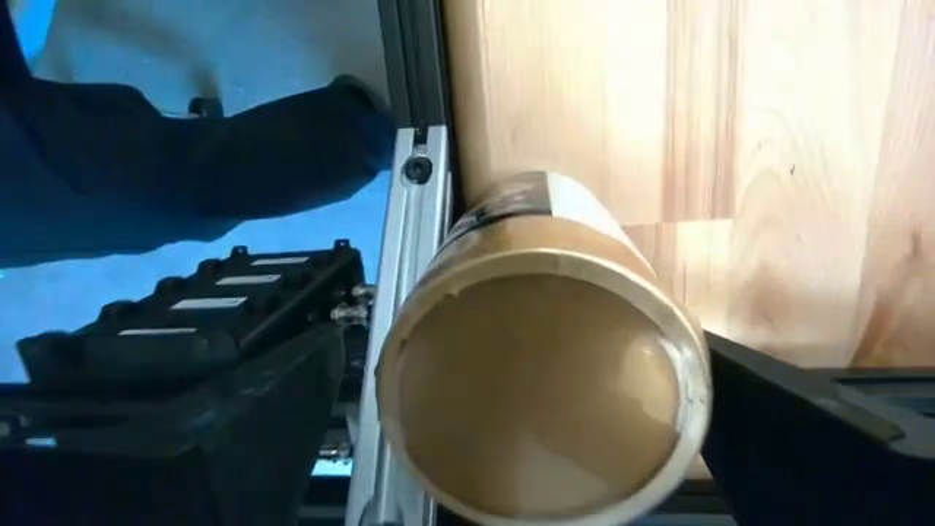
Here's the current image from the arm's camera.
(1) How much space is there between your fingertips and the tan cardboard-coloured round jar located at (541, 382)?
Options: 2.6 in | 0.6 in | 5.5 in | 1.2 in
Solution: 1.2 in
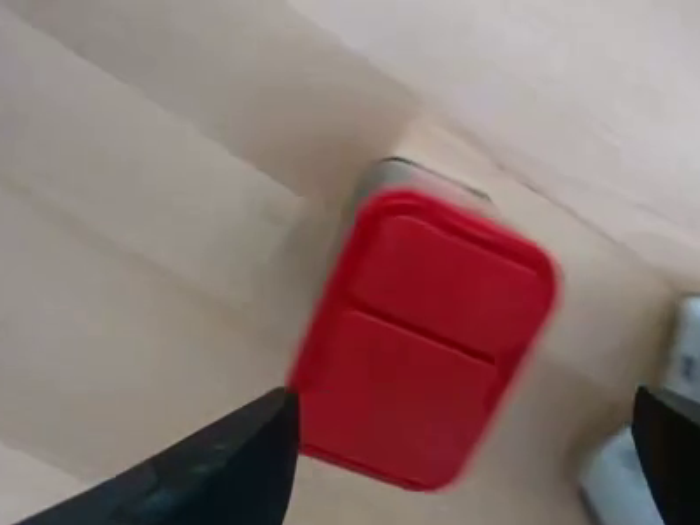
(2) How much space is there between your fingertips and the red-lidded spice packet?
Solution: 1.1 in.
